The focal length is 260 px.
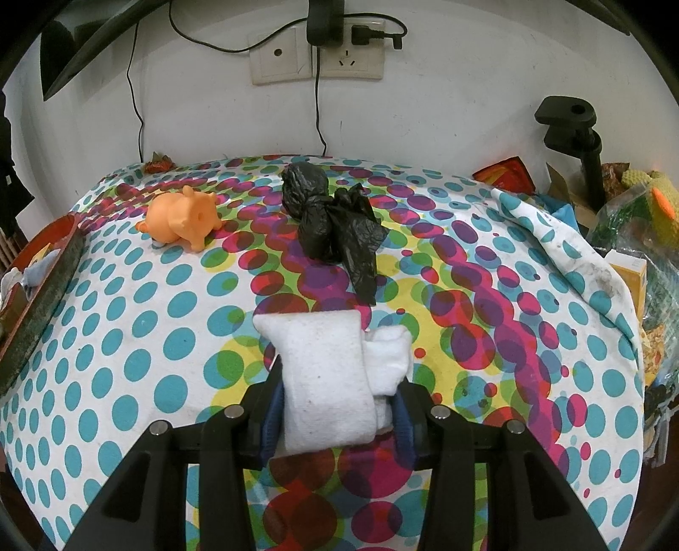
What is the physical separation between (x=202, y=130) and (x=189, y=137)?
0.03 meters

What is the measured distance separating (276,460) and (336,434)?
4.2 centimetres

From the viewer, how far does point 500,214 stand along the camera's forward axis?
23.2 cm

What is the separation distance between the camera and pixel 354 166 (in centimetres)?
29.8

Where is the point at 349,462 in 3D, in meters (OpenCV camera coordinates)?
(0.005, 0.077, 0.094)

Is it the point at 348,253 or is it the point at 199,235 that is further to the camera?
the point at 199,235

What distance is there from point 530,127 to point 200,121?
47.4 centimetres

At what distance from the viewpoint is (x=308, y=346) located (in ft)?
0.30

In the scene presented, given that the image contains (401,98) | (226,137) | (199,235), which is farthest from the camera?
(226,137)

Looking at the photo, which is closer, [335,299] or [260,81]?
[335,299]

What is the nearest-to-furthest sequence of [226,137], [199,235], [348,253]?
[348,253], [199,235], [226,137]

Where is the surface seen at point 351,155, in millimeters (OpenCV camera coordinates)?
(17, -178, 315)

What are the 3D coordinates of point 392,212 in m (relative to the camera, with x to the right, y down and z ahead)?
(0.049, -0.069, 0.225)

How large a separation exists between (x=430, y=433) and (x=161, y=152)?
53.8 cm

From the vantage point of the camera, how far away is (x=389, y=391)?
86 millimetres

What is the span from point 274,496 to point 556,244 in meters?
0.27

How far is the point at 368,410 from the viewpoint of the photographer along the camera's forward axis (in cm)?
7.9

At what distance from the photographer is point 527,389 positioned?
0.11 meters

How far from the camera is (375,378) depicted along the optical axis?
0.09m

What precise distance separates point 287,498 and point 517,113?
0.42 metres

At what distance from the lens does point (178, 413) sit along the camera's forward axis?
10.5 cm

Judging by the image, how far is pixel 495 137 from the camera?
244 mm

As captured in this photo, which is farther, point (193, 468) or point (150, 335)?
point (150, 335)
